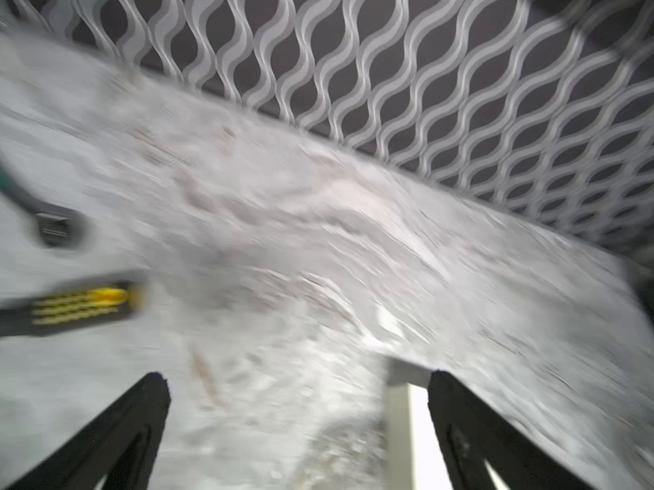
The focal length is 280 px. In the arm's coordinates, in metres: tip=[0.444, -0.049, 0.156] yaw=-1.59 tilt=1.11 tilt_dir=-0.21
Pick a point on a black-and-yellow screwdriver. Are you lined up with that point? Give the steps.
Black-and-yellow screwdriver: pixel (72, 306)
Where the gripper would land if lowered straight down: (231, 416)
Error right in the picture ≈ -0.119 m
Error up in the picture ≈ 0.058 m
Picture right, in the arm's axes = (cos(yaw), sin(yaw)) = (cos(-1.59), sin(-1.59)) = (-0.019, -1.000)
Picture up, in the arm's axes = (-sin(yaw), cos(yaw)) = (1.000, -0.019)
Move = error right × picture right + error up × picture up = -0.119 × (-0.019, -1.000) + 0.058 × (1.000, -0.019) = (0.060, 0.118) m
Target = tip + move = (0.444, -0.049) + (0.060, 0.118) = (0.504, 0.069) m
Length of the move = √(0.060² + 0.118²) = 0.132 m
Lined up (within 0.02 m)? 0.132 ≥ 0.02, so no
